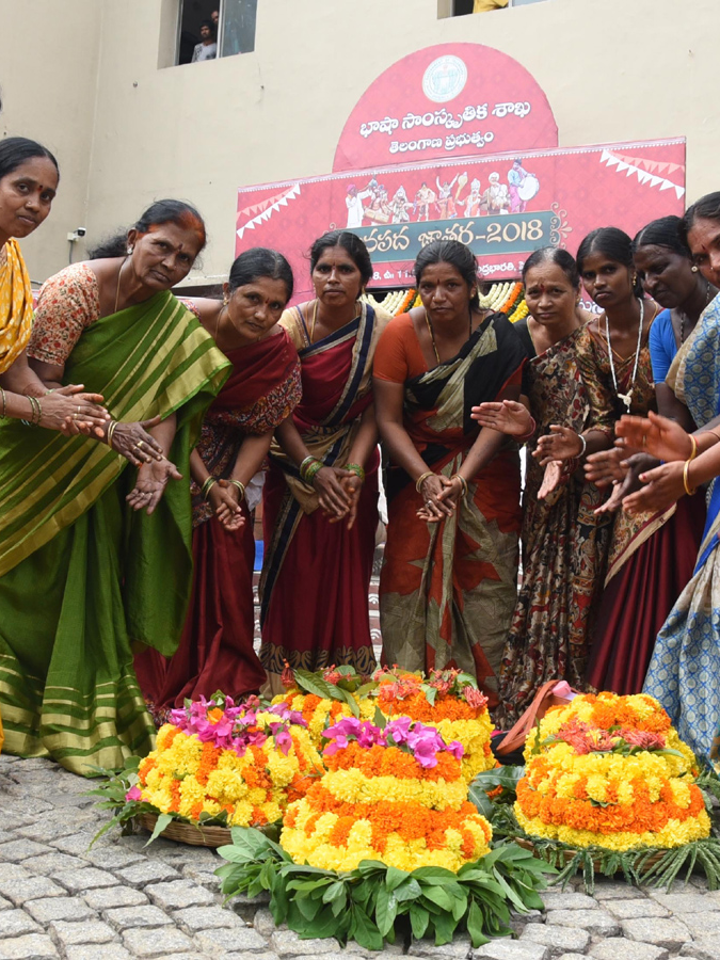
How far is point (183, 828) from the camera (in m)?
3.145
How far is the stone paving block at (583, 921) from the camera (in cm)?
272.3
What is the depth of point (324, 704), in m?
3.869
